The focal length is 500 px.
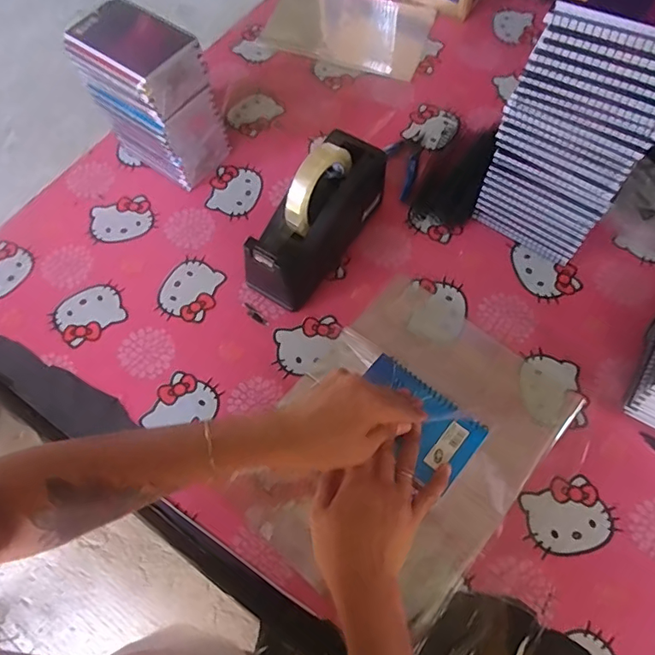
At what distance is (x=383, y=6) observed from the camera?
86.9 cm

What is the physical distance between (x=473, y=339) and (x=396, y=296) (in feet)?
0.342

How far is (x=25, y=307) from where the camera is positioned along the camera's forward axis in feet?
2.080

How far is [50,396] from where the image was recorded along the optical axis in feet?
1.878

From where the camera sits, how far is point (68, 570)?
135.2cm

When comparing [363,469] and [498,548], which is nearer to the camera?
[363,469]

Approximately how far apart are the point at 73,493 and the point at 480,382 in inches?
16.34

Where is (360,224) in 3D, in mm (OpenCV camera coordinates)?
(42, -130, 637)

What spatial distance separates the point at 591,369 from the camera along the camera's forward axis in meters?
0.559

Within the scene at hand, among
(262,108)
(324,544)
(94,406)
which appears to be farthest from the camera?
(262,108)

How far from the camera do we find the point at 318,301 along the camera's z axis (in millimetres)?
614

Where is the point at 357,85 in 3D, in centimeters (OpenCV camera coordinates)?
(4.7, -37.0, 78.0)

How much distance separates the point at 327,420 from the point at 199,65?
1.489ft

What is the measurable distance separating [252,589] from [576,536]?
33.3cm

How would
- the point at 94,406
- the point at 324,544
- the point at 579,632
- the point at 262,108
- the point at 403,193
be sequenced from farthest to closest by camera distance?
the point at 262,108, the point at 403,193, the point at 94,406, the point at 579,632, the point at 324,544

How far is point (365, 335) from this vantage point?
59.5 centimetres

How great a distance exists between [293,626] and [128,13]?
730mm

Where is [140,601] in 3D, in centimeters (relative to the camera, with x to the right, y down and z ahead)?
(-47.0, 69.1, 126.7)

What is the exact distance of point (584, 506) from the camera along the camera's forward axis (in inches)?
19.88

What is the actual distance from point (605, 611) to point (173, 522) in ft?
1.400

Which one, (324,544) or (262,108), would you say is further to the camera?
(262,108)

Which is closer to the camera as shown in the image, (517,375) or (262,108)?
(517,375)

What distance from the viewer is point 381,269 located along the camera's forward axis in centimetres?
63.3
